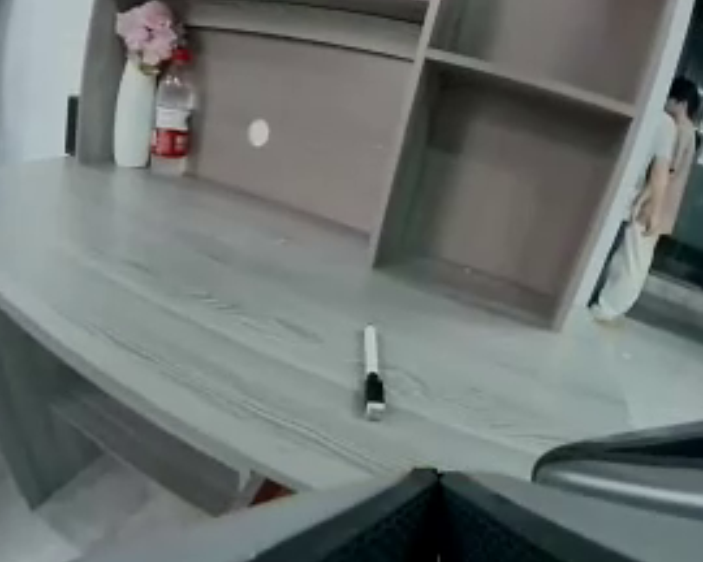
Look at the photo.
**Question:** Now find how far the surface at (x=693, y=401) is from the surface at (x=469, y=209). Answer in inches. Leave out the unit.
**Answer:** 79.2

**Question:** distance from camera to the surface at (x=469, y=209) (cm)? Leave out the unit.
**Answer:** 55.8

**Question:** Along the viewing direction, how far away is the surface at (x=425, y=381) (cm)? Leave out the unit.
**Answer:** 30.9

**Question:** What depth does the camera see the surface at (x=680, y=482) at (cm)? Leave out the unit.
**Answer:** 6.5

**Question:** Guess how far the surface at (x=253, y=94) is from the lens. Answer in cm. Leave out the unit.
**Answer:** 65.2

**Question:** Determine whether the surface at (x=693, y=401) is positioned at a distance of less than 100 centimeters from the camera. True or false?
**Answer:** false

